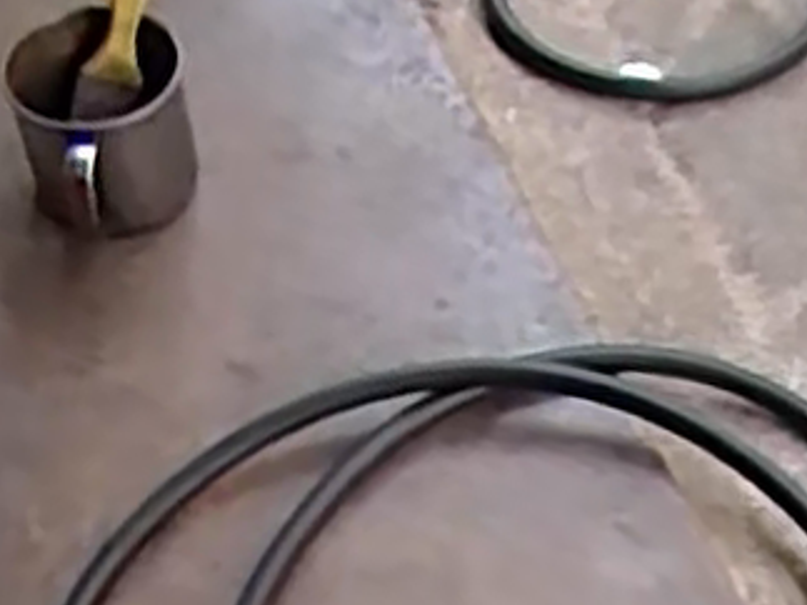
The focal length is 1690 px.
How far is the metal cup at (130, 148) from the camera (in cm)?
85.6
